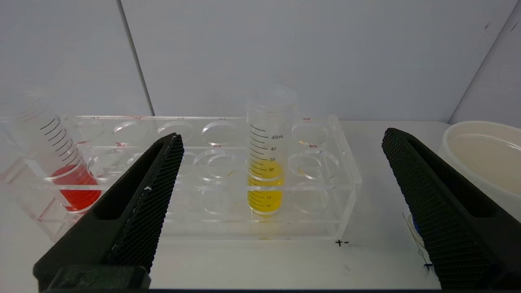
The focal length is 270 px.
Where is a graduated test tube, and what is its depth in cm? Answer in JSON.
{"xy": [272, 106], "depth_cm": 14.5}
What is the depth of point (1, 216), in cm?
23.6
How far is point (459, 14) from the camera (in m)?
0.272
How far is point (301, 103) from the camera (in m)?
0.339
